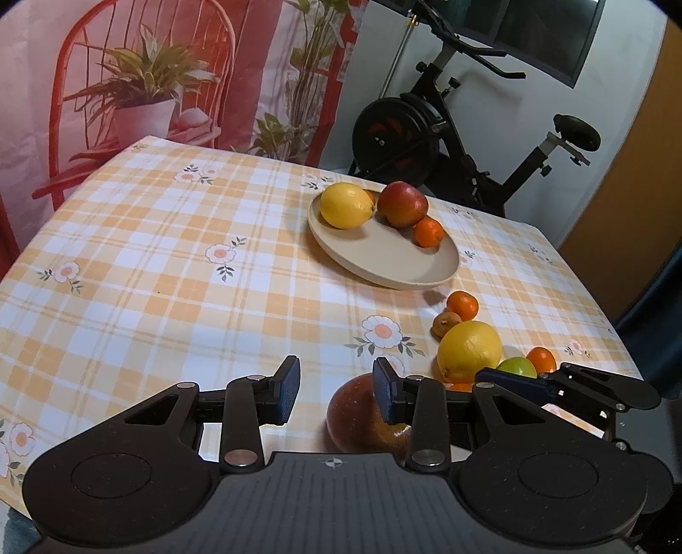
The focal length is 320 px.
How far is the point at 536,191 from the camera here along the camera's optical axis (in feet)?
4.069

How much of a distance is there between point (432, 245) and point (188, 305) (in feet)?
0.989

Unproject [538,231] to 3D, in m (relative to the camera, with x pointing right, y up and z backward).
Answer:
(0.498, 0.140, -0.655)

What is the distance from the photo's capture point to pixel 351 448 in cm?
16.7

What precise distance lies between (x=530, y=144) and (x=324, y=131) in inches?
37.94

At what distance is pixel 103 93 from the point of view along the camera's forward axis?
36.3cm

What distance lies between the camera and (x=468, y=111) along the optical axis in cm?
131.2

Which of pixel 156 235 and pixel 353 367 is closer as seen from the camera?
pixel 353 367

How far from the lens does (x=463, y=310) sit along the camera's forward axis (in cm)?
31.3

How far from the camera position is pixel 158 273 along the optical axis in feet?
0.882

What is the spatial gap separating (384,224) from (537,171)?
1.260 metres

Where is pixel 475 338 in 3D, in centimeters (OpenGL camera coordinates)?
(11.9, -4.2, -24.8)

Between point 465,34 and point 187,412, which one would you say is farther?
point 465,34

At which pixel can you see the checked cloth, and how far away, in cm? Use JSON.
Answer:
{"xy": [171, 264], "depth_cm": 28.1}

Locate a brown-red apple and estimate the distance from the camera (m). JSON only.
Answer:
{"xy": [362, 418], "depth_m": 0.167}

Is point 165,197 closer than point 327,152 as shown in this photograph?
Yes

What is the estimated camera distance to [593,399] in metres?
0.139

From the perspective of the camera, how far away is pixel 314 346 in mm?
263

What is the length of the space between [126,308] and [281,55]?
2.462 ft
